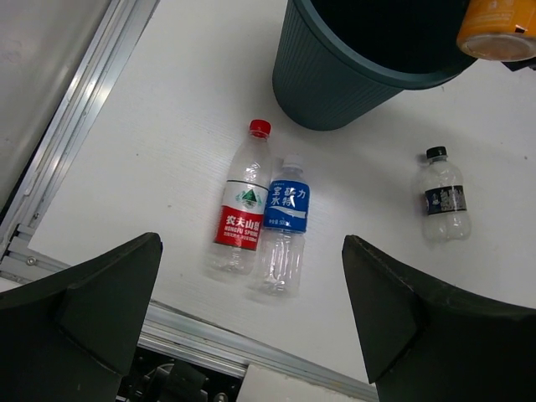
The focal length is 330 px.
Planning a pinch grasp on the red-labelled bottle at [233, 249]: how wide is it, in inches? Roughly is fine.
2in.
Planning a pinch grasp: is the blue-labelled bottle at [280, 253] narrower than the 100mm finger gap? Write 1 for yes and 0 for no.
1
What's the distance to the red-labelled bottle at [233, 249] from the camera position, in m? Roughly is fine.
0.45m.
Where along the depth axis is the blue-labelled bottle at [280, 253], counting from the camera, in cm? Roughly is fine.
51cm.
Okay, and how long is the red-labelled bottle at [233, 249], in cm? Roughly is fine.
22cm.
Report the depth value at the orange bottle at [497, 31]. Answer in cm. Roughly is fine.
25cm.
